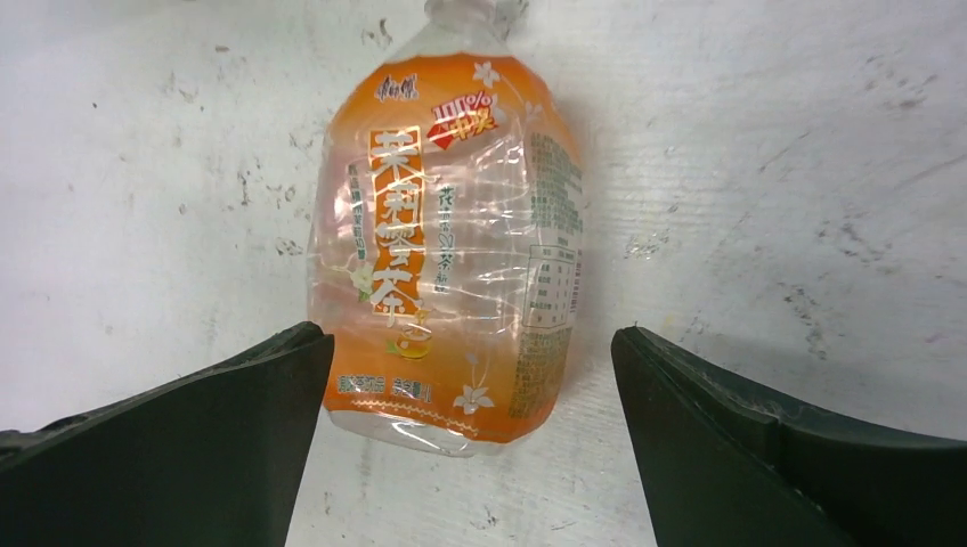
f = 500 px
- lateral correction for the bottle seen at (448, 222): 0.8 cm left
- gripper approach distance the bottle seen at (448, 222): 5.0 cm
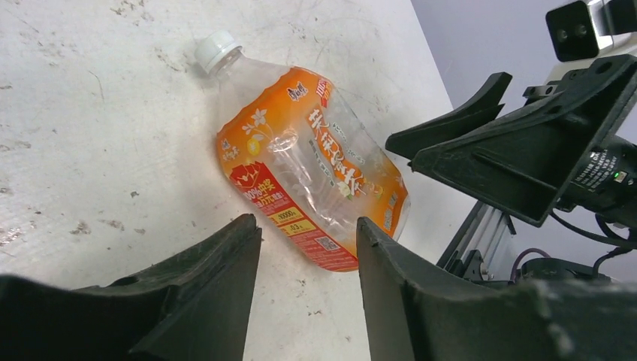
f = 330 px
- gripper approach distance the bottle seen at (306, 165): 6.1 cm
